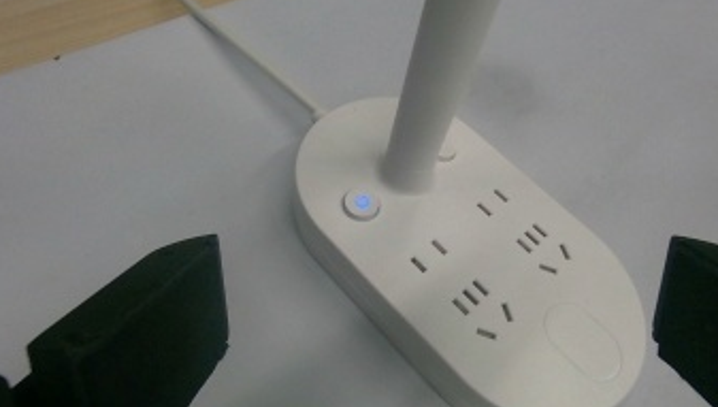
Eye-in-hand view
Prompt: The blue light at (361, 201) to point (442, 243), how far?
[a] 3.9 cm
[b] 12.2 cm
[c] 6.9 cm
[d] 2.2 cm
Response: [a]

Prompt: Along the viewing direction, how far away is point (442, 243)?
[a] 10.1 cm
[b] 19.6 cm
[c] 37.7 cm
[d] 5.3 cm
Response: [b]

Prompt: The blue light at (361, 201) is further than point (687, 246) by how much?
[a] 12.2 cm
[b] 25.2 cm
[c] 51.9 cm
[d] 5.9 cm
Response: [a]

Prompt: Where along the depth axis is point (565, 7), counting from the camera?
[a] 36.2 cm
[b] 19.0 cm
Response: [a]

